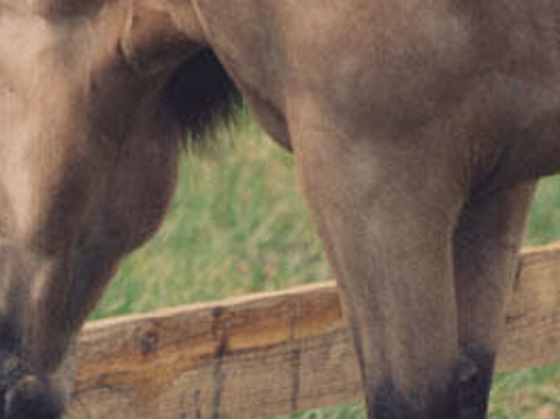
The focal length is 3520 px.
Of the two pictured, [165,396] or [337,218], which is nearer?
[337,218]

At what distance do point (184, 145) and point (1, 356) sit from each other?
52 centimetres

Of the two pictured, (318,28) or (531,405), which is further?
(531,405)

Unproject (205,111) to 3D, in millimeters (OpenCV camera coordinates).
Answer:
(-134, -177, 6350)

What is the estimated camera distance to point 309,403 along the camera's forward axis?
7.22 metres

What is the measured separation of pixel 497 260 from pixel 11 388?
2.95 ft

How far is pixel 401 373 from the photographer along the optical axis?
17.8 feet

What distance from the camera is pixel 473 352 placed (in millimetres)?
6375

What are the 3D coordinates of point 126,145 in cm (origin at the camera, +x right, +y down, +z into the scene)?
(-27, -11, 624)

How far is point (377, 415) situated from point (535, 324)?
7.10 ft

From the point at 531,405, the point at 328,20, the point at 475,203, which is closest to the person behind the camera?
the point at 328,20

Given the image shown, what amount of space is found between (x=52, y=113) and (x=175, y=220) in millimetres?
5480

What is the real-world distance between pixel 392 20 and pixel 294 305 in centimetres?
211

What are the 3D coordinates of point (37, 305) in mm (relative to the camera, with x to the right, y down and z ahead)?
(-437, 173, 6337)

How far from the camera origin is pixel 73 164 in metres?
6.06

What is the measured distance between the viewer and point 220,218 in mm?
11736

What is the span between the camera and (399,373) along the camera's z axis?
5.41m

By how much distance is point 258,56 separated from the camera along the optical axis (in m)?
5.35

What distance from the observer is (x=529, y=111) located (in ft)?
17.1

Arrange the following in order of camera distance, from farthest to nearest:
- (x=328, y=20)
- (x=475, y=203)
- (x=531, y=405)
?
(x=531, y=405) > (x=475, y=203) > (x=328, y=20)

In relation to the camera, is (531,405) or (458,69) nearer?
(458,69)

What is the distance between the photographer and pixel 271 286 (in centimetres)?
1056

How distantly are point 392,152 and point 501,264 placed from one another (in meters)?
1.20
